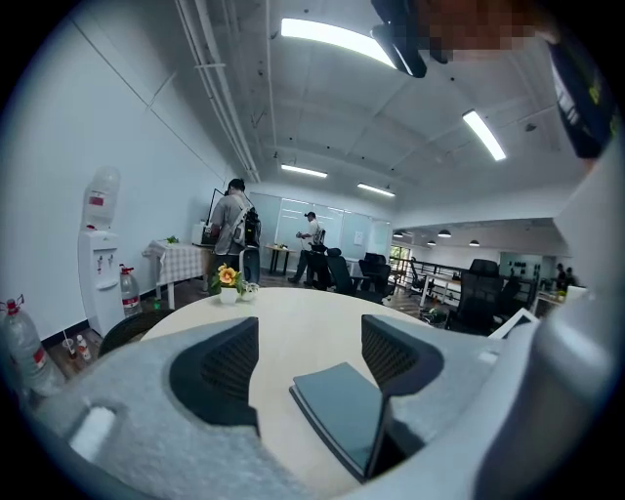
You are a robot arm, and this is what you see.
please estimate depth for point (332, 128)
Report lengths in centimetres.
285.4 centimetres
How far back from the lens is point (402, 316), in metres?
0.618 metres
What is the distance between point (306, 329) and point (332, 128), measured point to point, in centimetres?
389.1 centimetres
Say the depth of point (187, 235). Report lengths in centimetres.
203.8 centimetres
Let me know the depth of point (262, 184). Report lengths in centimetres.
441.9 centimetres
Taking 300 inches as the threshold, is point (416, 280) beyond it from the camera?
No
